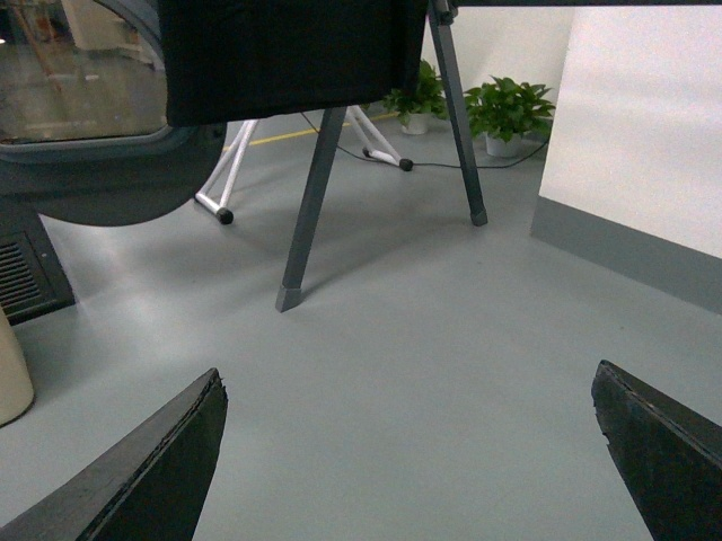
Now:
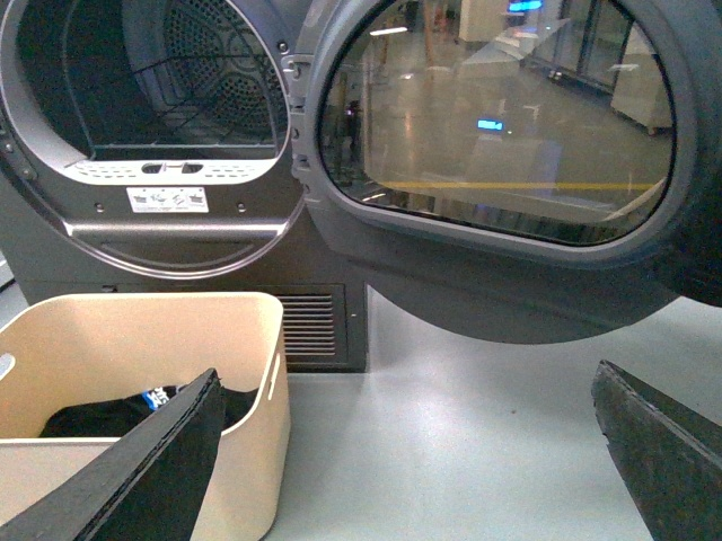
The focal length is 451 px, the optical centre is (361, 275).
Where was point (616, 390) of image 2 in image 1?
on the gripper
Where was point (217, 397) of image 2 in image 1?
on the gripper
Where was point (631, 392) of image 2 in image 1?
on the gripper
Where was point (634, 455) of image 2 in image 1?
on the gripper
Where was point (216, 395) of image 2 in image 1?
on the gripper
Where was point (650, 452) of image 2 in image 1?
on the gripper
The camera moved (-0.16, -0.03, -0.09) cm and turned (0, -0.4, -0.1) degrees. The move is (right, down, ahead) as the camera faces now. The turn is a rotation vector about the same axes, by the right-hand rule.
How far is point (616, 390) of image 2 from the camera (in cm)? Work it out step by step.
Match in image 1: it moves with the camera, so can't triangulate
Depth: about 9.1 cm
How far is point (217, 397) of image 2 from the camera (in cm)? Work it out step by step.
Match in image 1: it moves with the camera, so can't triangulate
Depth: about 9.8 cm
